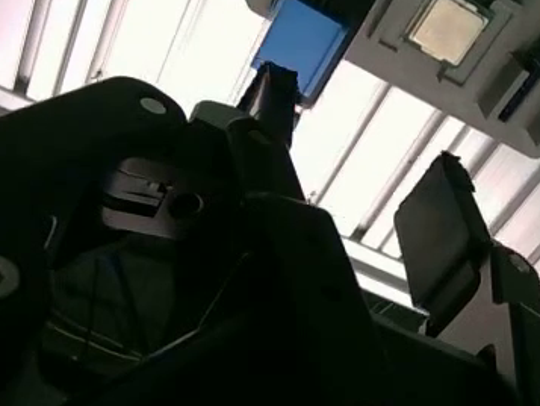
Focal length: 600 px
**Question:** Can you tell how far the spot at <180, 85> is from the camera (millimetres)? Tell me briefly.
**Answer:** The spot at <180, 85> is at a depth of 372 millimetres.

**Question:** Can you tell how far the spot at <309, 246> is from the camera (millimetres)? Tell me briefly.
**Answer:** The spot at <309, 246> is at a depth of 87 millimetres.

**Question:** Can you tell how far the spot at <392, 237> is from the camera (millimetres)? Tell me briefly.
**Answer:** The spot at <392, 237> is at a depth of 418 millimetres.

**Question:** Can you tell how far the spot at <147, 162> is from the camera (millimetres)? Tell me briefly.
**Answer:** The spot at <147, 162> is at a depth of 98 millimetres.

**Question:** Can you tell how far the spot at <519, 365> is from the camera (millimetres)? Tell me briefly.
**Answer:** The spot at <519, 365> is at a depth of 86 millimetres.

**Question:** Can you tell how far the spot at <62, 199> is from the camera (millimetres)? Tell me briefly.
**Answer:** The spot at <62, 199> is at a depth of 84 millimetres.

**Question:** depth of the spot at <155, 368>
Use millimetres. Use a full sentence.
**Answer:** The distance between the camera and the spot at <155, 368> comes out to 70 millimetres.

